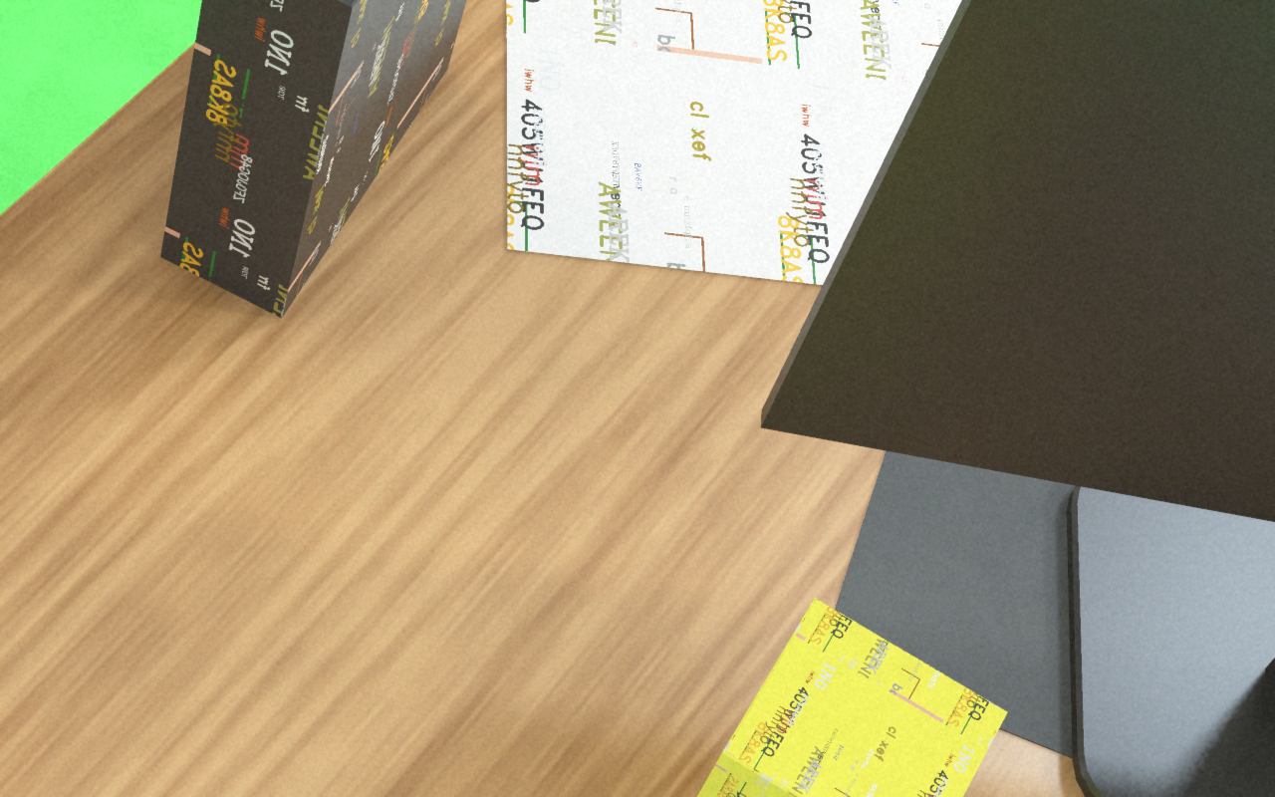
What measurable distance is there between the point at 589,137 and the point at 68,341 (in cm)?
25.7

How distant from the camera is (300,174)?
112.7 centimetres

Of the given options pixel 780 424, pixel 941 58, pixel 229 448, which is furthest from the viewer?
pixel 229 448

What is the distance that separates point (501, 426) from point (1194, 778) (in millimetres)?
315

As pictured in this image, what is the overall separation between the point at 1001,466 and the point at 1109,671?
0.14 metres

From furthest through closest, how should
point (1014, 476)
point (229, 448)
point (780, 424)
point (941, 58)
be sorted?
point (1014, 476), point (229, 448), point (780, 424), point (941, 58)

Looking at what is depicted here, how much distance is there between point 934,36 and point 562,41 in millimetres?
183

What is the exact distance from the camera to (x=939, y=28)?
1379mm

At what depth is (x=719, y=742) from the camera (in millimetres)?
1144

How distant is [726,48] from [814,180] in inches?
3.17

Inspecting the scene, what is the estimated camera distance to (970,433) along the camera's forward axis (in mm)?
1082

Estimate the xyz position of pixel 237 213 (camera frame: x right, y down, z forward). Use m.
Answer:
(-0.160, -0.074, 1.163)

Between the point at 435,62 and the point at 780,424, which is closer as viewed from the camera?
the point at 780,424

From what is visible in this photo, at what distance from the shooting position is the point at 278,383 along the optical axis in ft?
3.90

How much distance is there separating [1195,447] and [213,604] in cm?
37.9

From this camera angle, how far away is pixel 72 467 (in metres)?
1.14

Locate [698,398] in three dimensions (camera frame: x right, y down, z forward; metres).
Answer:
(0.026, 0.000, 1.232)

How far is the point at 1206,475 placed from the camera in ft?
3.59

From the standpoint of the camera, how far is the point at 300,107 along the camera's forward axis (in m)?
1.10

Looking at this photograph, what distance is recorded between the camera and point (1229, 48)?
89.8cm

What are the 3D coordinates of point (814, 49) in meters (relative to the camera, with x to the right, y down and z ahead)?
(0.082, -0.162, 1.353)

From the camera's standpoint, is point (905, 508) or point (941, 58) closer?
point (941, 58)
